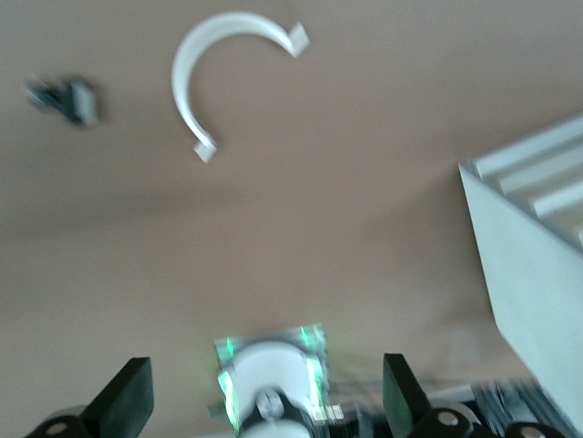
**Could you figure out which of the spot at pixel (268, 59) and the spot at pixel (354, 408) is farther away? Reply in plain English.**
Probably the spot at pixel (354, 408).

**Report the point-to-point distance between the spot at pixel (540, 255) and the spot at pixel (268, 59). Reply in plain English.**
Around 389 mm.

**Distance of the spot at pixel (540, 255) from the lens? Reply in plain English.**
That's 432 mm.

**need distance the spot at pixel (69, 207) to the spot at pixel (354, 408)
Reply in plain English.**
Roughly 655 mm in a straight line.

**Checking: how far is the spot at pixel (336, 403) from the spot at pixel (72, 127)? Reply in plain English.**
Around 681 mm, point to point.

